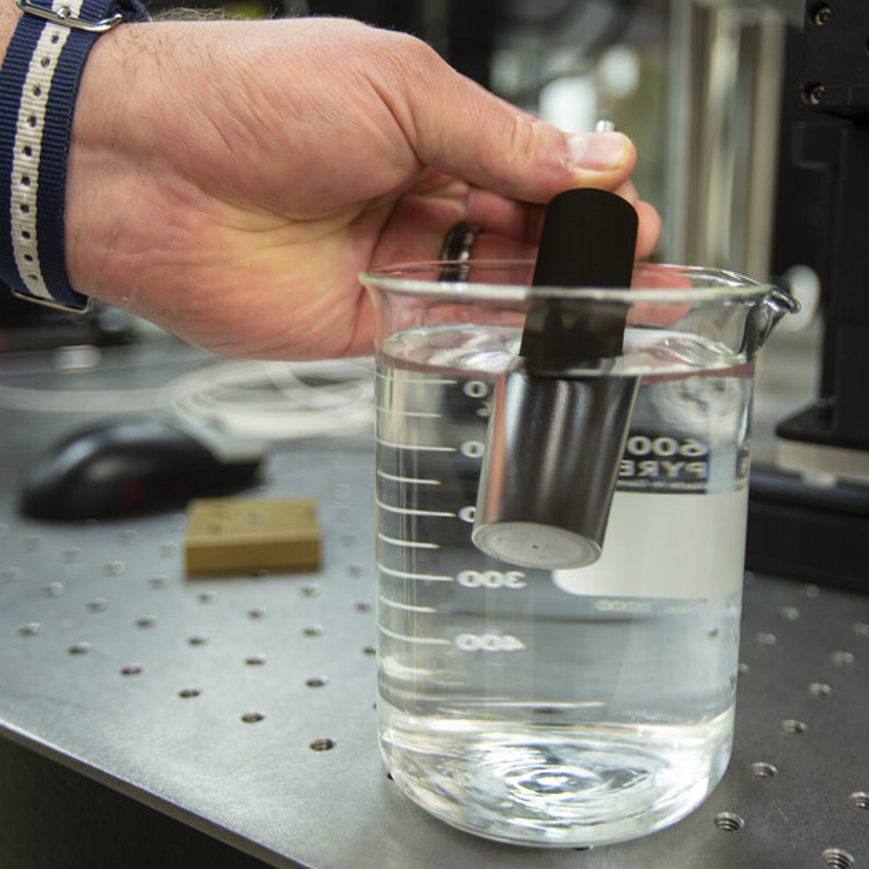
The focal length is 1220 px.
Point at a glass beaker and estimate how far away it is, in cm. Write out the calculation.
Location: (560, 618)
Edge pixels: (552, 841), (570, 289)
Apparent span = sqrt((570 - 552)**2 + (841 - 289)**2) = 552 px
Real span ~ 13.0 cm
Distance = focal length * real span / apparent span = 1220 * 13.0 / 552 = 28.7 cm
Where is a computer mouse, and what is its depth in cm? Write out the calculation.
Location: (128, 471)
Edge pixels: (23, 482), (258, 458)
Apparent span = sqrt((258 - 23)**2 + (482 - 458)**2) = 236 px
Real span ~ 9.6 cm
Distance = focal length * real span / apparent span = 1220 * 9.6 / 236 = 49.6 cm
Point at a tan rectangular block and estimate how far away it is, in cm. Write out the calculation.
Location: (251, 535)
Edge pixels: (186, 537), (319, 533)
Apparent span = sqrt((319 - 186)**2 + (537 - 533)**2) = 133 px
Real span ~ 4.8 cm
Distance = focal length * real span / apparent span = 1220 * 4.8 / 133 = 44.0 cm
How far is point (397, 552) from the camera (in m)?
0.296
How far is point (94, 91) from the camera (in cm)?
34.8
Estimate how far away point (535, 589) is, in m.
0.288
